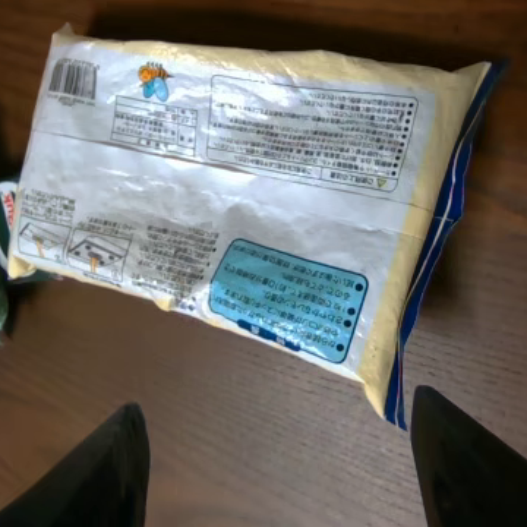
Q1. The barcode — how much sideways and how much up or down to line up?
A1. left 0.082 m, up 0.058 m

Q2. How far apart are the fingertips and the packet at 243,174?
A2. 0.116 m

Q3. Going 0.26 m along the direction the fingers point: short of the barcode still? (Y/N)
A3. N

